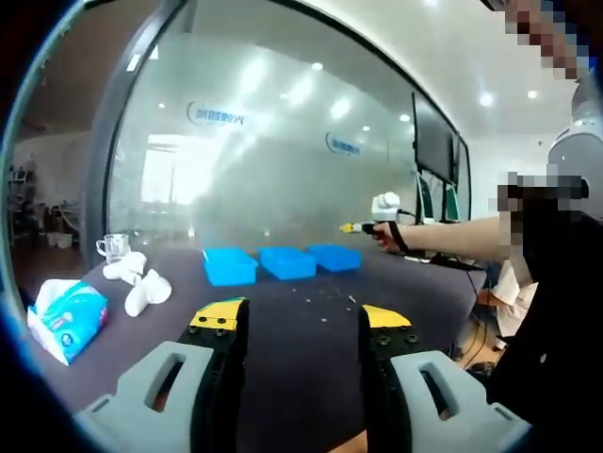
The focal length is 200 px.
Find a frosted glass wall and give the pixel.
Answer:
(283, 142)

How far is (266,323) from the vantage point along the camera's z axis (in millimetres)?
301

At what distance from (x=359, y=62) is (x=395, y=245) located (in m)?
1.258

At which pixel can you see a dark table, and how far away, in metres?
(311, 367), 0.200 metres

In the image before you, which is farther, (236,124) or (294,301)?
(236,124)

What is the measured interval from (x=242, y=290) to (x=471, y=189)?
455.3 cm

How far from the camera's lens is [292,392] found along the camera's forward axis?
0.509ft

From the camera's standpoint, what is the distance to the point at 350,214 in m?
1.026

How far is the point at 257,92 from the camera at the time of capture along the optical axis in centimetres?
70.6

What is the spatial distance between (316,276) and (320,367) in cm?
37.4

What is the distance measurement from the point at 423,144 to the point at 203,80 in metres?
1.003

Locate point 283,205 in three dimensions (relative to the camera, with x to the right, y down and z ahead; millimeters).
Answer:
(-100, -67, 823)

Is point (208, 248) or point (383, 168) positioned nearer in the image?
point (208, 248)

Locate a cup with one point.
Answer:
(113, 247)

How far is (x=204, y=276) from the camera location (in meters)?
0.475

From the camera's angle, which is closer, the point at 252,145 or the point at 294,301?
the point at 294,301

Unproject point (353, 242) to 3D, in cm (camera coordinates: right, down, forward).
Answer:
(25.1, 11.0, 106.0)

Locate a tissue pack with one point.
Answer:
(66,318)

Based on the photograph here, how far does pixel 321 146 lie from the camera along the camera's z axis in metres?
0.899

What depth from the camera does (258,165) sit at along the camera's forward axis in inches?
29.61

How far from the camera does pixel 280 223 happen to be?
2.704 feet
